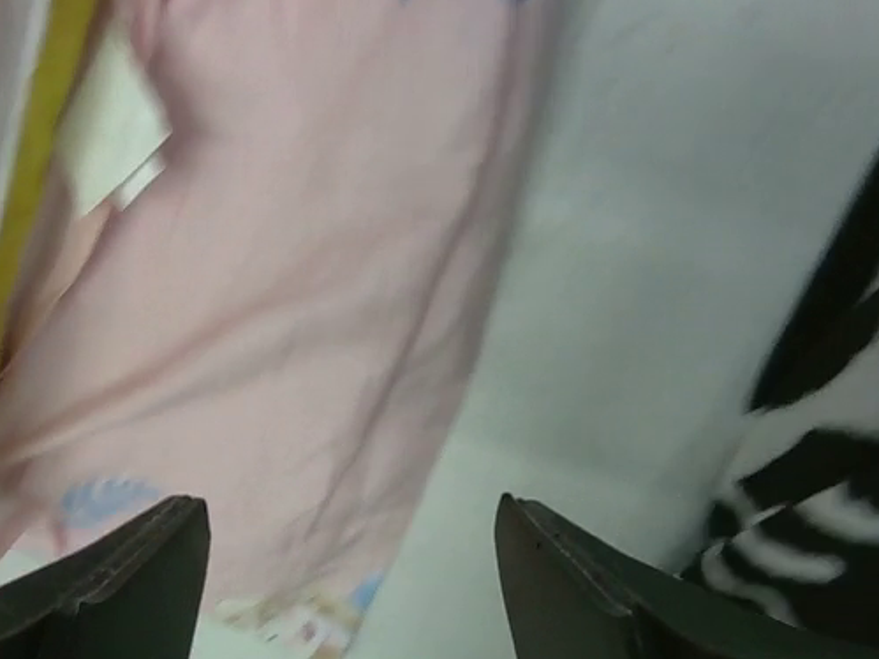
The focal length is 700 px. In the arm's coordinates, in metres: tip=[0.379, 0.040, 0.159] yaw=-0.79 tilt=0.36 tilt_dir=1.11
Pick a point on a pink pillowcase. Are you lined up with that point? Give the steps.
Pink pillowcase: pixel (302, 291)
Going straight down, the gripper lands at: (389, 269)
Gap right in the image ≈ -0.037 m
Gap up in the image ≈ -0.011 m
Image right, in the arm's axes = (cos(yaw), sin(yaw)) = (cos(-0.79), sin(-0.79)) = (0.704, -0.710)
Image up, in the arm's axes = (-sin(yaw), cos(yaw)) = (0.710, 0.704)
Move = gap right × image right + gap up × image up = -0.037 × (0.704, -0.710) + (-0.011) × (0.710, 0.704) = (-0.034, 0.019) m
Goal = tip + move = (0.379, 0.040) + (-0.034, 0.019) = (0.345, 0.059) m
Length of the move = √((-0.034)² + 0.019²) = 0.039 m
Lined up (within 0.02 m)? 0.039 ≥ 0.02, so no
